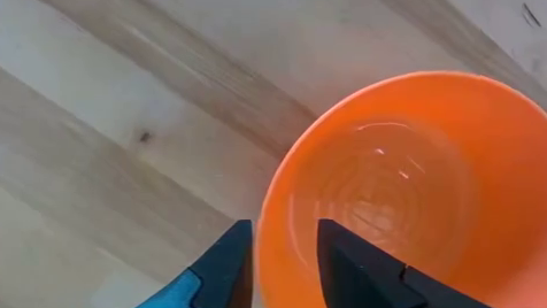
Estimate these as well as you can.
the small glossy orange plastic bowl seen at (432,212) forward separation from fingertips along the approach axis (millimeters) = 57
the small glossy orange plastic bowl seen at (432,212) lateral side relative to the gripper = right
